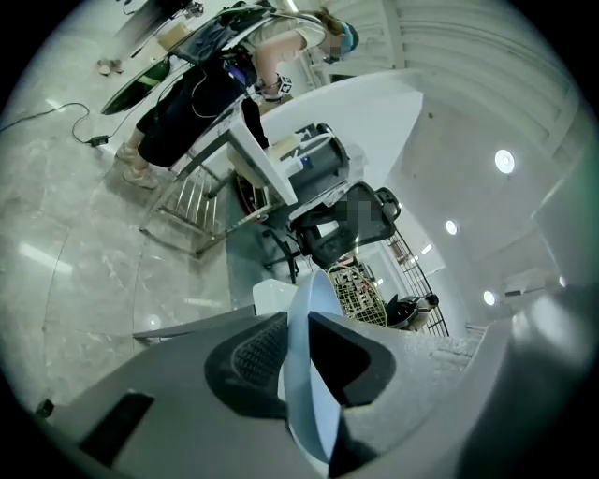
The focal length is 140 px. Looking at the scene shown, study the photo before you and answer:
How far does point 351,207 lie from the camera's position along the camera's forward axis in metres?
1.097

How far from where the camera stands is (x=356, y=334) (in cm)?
6.8

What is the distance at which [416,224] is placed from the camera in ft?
16.734

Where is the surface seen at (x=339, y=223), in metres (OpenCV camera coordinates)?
(0.320, -0.148, 1.073)

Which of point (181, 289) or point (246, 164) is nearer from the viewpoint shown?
point (246, 164)

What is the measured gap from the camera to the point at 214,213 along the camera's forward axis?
93.2 centimetres

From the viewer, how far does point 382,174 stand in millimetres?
3337

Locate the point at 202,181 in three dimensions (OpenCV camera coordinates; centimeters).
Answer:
(-83.5, -52.7, 104.7)

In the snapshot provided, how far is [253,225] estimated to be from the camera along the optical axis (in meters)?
1.275

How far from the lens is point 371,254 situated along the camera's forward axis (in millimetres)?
5669

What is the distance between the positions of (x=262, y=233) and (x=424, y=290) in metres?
6.581

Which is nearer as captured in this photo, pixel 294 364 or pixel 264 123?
pixel 294 364

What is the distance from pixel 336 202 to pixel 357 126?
1.989 meters

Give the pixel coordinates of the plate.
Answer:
(314, 310)

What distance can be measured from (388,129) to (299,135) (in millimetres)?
2700

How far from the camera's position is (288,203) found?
2.478 ft

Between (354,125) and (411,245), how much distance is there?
554.2 centimetres

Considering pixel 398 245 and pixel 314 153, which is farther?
pixel 398 245
